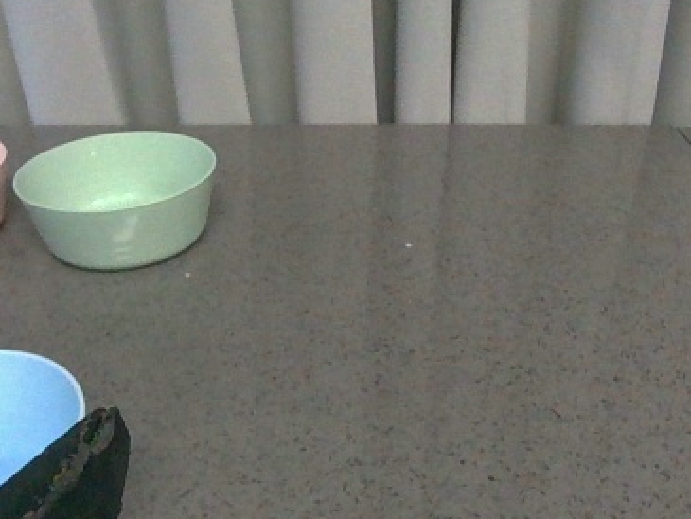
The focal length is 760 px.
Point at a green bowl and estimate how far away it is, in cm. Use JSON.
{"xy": [89, 220], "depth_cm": 40.6}
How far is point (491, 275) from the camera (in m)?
0.43
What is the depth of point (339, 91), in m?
0.64
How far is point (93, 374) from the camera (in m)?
0.36
